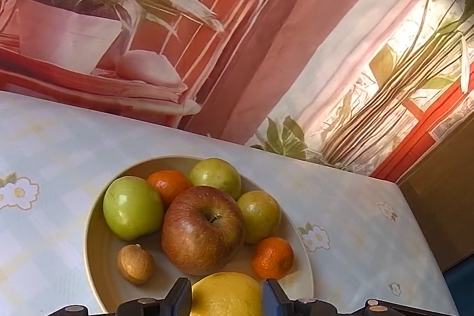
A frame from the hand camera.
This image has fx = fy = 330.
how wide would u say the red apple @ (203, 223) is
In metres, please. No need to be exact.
0.06

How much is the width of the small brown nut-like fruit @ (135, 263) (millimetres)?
28

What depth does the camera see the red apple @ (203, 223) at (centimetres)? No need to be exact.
22

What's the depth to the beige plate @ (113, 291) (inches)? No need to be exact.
8

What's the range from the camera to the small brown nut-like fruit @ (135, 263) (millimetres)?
217

